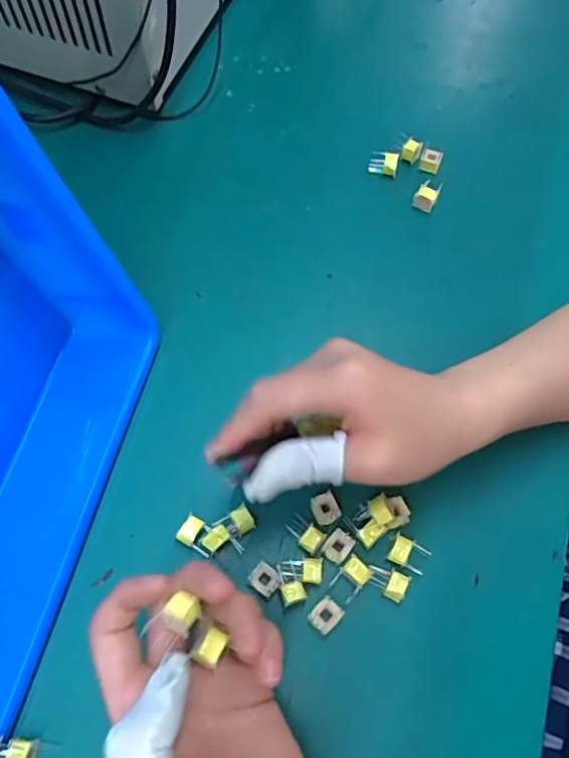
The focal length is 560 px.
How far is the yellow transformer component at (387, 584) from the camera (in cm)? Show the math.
Edge pixels: (368, 567), (409, 586)
True size ~ 2.6 cm
Size in pixels = sqrt((409 - 368)**2 + (586 - 567)**2) = 45 px
Depth = focal length * true size / size in pixels = 560 * 2.6 / 45 = 32.4 cm
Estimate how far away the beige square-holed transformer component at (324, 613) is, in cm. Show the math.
Edge pixels: (337, 603), (314, 629)
True size ~ 1.9 cm
Size in pixels = sqrt((337 - 314)**2 + (629 - 603)**2) = 35 px
Depth = focal length * true size / size in pixels = 560 * 1.9 / 35 = 30.4 cm
